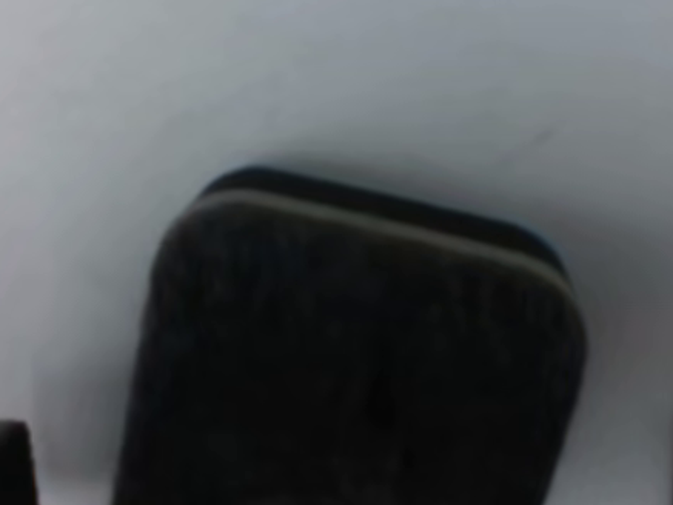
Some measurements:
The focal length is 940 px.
(1) What is the distance between the camera and the black eraser block at pixel (351, 388)? Reply in plain English.
Solution: The camera is 11.3 cm from the black eraser block at pixel (351, 388).
(2) how far is point (536, 422) from the black eraser block at pixel (351, 388) in real life
Reply in plain English.
Solution: Somewhere around 2.2 cm.
(3) I'm wondering how far point (13, 19) is from point (297, 6). Reply in plain English.
Solution: It's about 3.6 cm.
(4) Compute the depth of point (13, 19) in camera coordinates. Reply in plain English.
Solution: That's 11.8 cm.
(5) Guess how far point (536, 422) is from the lens. Reply in plain English.
Solution: 11.3 cm or so.
